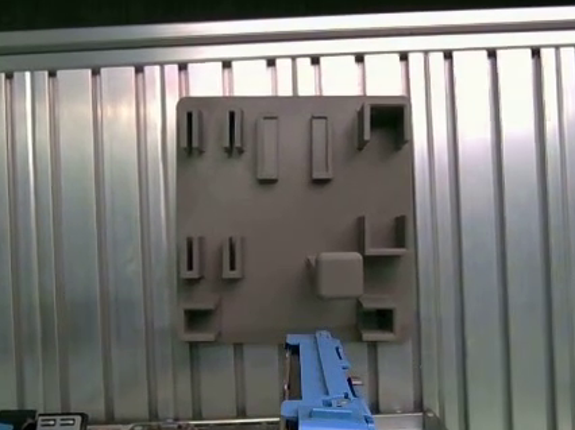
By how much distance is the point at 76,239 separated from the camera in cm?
48.0

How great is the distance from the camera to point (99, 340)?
0.476m

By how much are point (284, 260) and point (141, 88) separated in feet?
0.662

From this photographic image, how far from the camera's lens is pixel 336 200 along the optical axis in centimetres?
46.8

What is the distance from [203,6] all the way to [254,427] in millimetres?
1138

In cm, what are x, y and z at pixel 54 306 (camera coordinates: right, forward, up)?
(-21.0, 47.8, -8.3)

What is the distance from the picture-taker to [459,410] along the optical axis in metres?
0.470

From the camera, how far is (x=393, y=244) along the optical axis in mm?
459

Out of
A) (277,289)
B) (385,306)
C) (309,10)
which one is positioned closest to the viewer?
(385,306)

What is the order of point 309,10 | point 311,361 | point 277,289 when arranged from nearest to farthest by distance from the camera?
1. point 311,361
2. point 277,289
3. point 309,10

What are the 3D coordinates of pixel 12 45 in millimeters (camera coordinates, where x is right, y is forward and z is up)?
(-248, 487, 154)

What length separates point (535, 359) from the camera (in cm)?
47.2

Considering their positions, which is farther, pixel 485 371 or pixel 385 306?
pixel 485 371

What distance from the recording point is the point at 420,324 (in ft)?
1.554

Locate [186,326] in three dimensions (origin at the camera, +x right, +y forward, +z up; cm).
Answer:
(-8.3, 44.0, -9.3)

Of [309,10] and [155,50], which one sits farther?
[309,10]

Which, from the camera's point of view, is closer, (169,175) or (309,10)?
(169,175)

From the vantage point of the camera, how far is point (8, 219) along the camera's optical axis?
1.580ft

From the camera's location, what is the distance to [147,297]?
0.477 metres

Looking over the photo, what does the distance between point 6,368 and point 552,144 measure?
21.02 inches

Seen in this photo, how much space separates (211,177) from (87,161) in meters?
0.115

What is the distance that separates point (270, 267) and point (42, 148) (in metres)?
0.233

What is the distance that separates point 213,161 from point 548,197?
301 mm
